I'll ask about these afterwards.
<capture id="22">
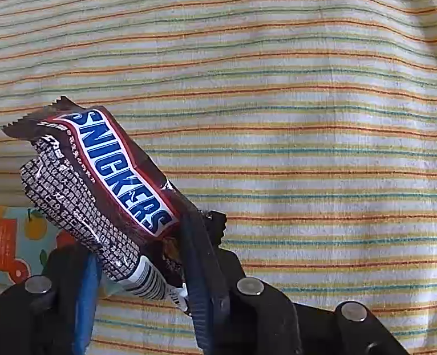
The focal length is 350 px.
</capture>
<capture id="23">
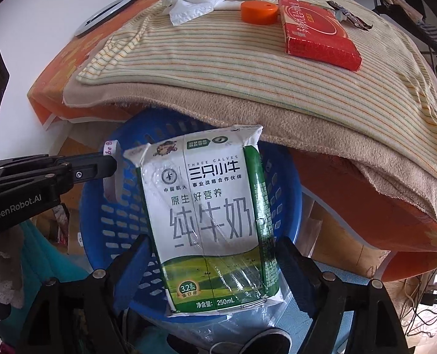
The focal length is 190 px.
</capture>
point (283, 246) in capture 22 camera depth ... 12.9 cm
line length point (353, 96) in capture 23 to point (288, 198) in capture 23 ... 11.2 cm
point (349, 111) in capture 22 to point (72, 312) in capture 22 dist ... 12.5 cm
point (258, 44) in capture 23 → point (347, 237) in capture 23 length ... 42.3 cm
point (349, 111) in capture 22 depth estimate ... 14.0 cm
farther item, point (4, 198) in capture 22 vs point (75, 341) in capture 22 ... point (4, 198) in capture 22
